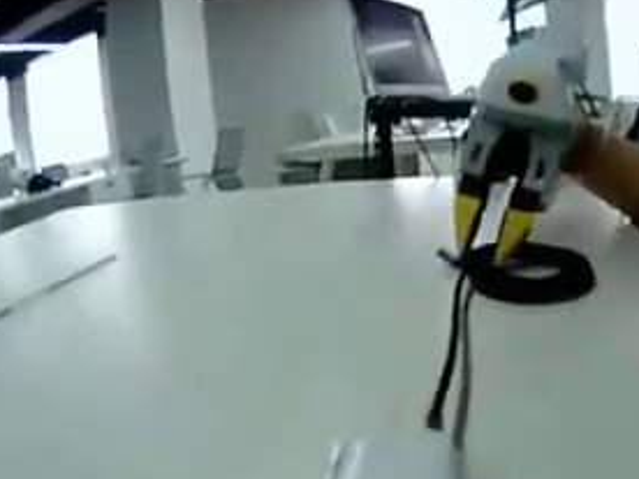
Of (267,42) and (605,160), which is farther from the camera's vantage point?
(267,42)

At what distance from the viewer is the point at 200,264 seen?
46.8 cm

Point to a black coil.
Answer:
(535, 276)

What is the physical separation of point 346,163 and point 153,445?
87.32 inches

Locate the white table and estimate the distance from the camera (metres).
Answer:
(79, 443), 0.192 metres

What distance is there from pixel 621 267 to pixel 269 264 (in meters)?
0.296

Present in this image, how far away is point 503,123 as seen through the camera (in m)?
0.372

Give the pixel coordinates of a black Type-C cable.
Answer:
[454, 350]

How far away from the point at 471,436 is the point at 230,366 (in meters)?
0.136

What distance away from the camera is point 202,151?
4634 mm

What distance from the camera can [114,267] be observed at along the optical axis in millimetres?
510

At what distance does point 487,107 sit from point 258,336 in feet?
0.815

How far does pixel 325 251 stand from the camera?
0.455 meters

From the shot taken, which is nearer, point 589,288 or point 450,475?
point 450,475

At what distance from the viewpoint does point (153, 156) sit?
2.857 meters

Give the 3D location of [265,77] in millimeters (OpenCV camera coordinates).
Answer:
(-598, -1727, 4994)

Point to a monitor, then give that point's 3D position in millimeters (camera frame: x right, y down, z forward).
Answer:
[397, 42], at (160, -430, 991)

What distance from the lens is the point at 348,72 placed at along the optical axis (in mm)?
4678

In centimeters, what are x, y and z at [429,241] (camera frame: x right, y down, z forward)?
(10.1, 0.2, 44.4)

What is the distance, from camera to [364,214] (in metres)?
0.601

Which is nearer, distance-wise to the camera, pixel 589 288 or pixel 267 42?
pixel 589 288

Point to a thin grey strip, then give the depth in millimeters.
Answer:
(5, 311), 403 millimeters
